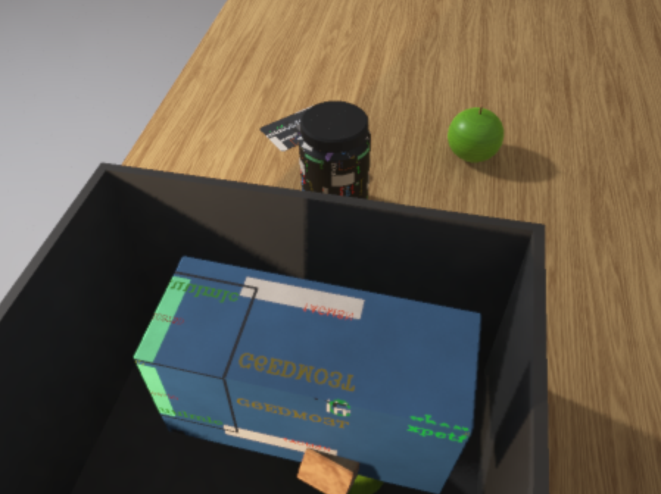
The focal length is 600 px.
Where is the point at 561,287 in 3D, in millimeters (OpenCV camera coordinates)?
(213, 37, 552)

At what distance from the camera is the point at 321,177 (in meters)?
0.55

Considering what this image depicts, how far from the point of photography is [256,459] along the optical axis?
1.456 feet

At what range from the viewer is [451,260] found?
0.40 meters

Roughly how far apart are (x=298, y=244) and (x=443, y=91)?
0.42m

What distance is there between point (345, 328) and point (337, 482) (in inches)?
3.63

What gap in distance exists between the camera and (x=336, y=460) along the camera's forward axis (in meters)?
0.33

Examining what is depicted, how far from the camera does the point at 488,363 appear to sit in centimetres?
47.6

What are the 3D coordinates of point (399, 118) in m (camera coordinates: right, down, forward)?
(0.084, -0.156, 0.727)

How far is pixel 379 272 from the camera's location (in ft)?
1.41

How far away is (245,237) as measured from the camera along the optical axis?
43.3cm

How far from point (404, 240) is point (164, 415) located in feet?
0.61

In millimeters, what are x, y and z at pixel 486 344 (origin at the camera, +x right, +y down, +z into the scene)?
(122, 76, 466)

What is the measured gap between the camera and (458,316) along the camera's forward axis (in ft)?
1.02

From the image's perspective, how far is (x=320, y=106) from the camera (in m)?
0.55
